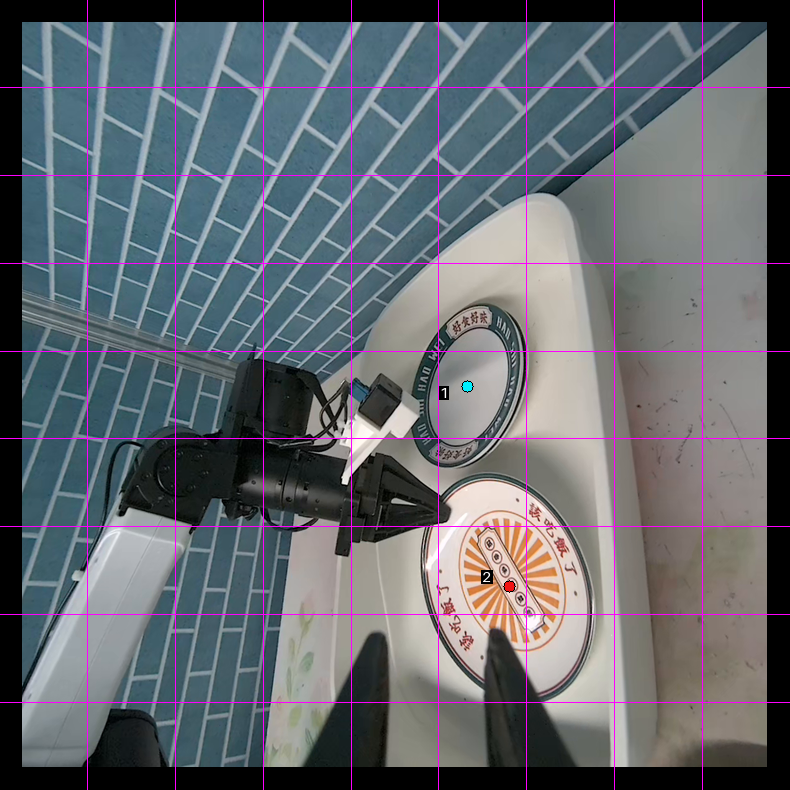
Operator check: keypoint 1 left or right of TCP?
Right

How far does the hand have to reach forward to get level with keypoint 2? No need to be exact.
218 mm

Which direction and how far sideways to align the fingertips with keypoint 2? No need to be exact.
80 mm right

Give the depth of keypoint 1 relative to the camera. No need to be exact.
487 mm

